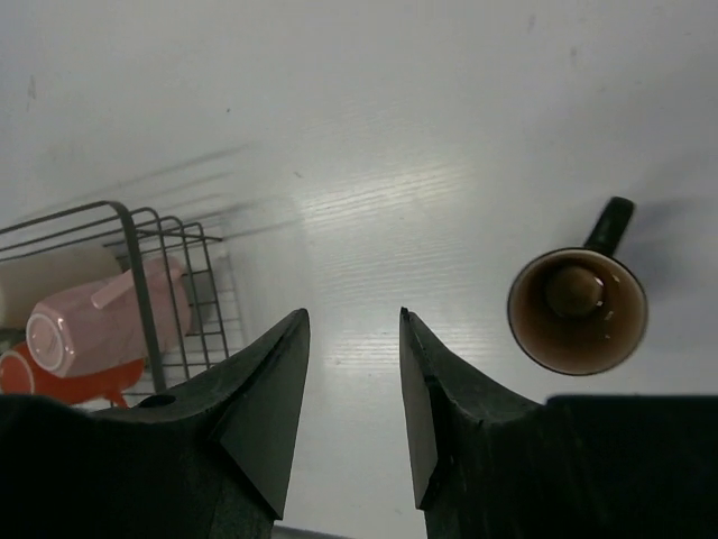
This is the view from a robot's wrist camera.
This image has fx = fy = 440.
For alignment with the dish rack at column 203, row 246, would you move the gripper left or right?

Left.

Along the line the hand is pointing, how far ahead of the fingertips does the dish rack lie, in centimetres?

About 21.6 cm.

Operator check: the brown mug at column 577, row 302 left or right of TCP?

Right.

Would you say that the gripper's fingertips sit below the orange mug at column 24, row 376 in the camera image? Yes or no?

No.

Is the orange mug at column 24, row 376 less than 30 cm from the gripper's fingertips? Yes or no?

No.

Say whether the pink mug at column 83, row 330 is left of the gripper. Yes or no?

Yes.

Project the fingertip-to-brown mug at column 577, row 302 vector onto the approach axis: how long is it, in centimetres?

About 9.2 cm.

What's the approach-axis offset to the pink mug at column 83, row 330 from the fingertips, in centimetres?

About 9.8 cm.

